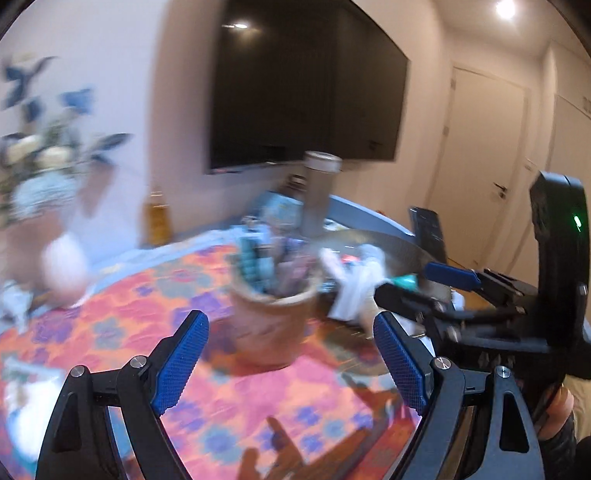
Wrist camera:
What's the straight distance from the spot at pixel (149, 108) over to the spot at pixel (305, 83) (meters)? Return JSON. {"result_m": 0.34}
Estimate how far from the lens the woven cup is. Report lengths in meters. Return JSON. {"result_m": 0.21}
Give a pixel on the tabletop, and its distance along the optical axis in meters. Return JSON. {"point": [222, 401], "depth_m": 0.21}
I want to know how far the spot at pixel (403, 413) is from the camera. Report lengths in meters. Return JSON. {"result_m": 0.21}
